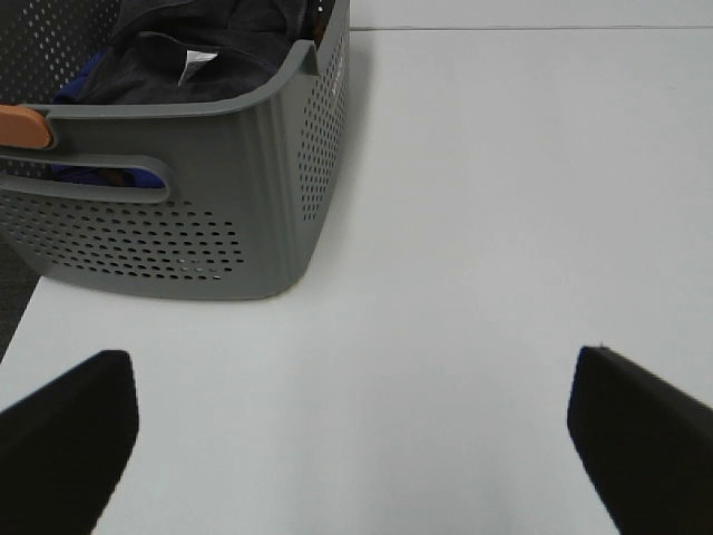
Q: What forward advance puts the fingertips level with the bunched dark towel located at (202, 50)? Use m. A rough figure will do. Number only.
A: 0.39
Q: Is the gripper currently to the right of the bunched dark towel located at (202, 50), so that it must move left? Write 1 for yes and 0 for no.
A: 1
